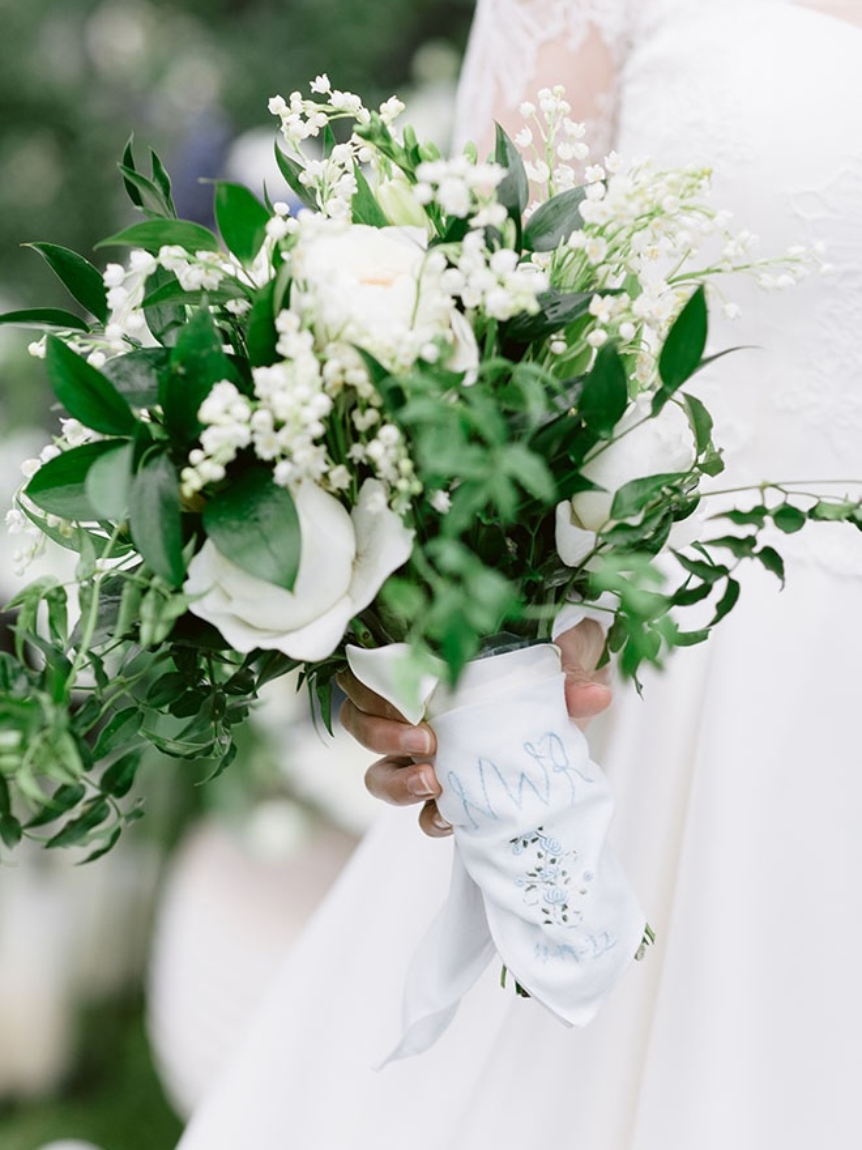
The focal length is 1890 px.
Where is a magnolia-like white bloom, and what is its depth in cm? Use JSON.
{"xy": [319, 576], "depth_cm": 77.4}
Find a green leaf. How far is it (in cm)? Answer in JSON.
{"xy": [158, 518], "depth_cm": 75.0}
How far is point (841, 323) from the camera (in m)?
1.046
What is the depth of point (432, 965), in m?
0.941
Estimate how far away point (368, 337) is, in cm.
75.2
